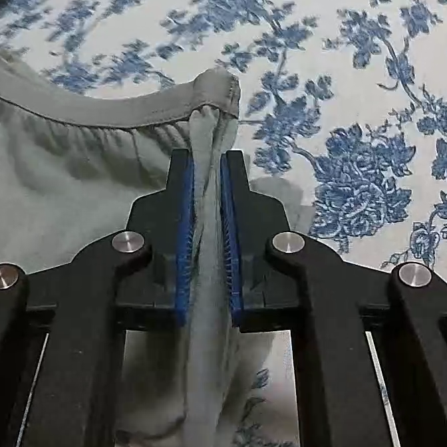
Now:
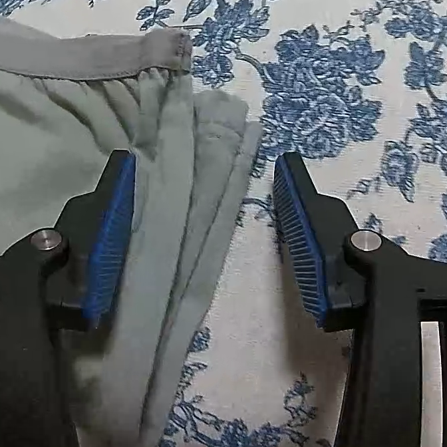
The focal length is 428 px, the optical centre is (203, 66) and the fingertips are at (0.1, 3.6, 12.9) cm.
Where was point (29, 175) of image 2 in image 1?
[89, 223]
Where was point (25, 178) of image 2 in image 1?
[85, 225]
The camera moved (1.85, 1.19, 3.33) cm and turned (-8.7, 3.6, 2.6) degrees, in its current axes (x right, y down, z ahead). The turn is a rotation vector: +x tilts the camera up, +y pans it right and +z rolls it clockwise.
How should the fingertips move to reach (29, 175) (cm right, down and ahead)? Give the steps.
Match in image 1: (89, 223)
Lens distortion: too large to triangulate
Depth ≈ 14.7 cm
Right of the camera ≈ -6.5 cm
Down from the camera ≈ 4.1 cm
Offset = (right, down, depth) - fingertips = (-6.5, 4.1, 14.7) - (0.1, 3.6, 12.9) = (-6.6, 0.5, 1.8) cm
If I closed now, would that point be between the fingertips? no
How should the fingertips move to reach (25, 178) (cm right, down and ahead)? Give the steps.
Match in image 1: (85, 225)
Lens distortion: too large to triangulate
Depth ≈ 14.6 cm
Right of the camera ≈ -6.6 cm
Down from the camera ≈ 4.2 cm
Offset = (right, down, depth) - fingertips = (-6.6, 4.2, 14.6) - (0.1, 3.6, 12.9) = (-6.7, 0.6, 1.7) cm
If I closed now, would that point be between the fingertips? no
